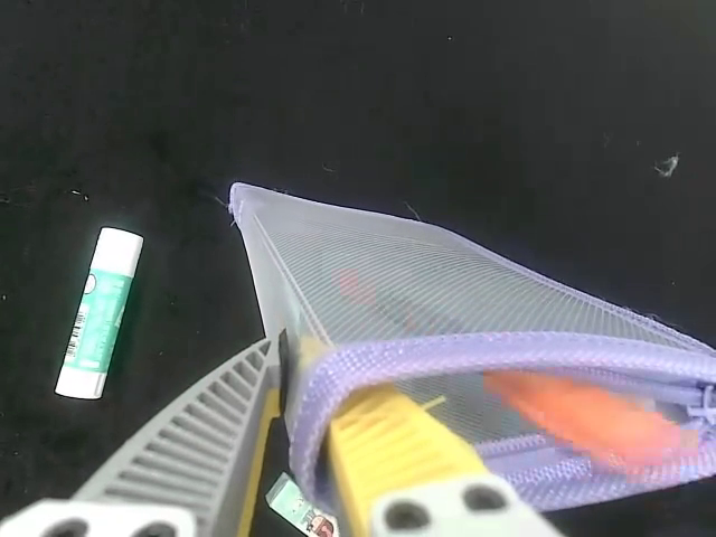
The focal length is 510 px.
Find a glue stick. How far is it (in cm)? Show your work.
Location: (102, 313)
Endpoints: (77, 397), (122, 230)
Apparent size = √((122 - 77)² + (397 - 230)²) = 173 px
Physical size ≈ 8.3 cm
Distance = focal length · physical size / apparent size = 510 · 8.3 / 173 = 24.5 cm
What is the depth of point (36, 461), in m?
0.248
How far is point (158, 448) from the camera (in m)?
0.088
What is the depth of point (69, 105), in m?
0.262
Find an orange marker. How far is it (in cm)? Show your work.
Location: (582, 411)
Endpoints: (572, 445), (603, 389)
Apparent size = √((603 - 572)² + (445 - 389)²) = 64 px
Physical size ≈ 1.6 cm
Distance = focal length · physical size / apparent size = 510 · 1.6 / 64 = 12.8 cm
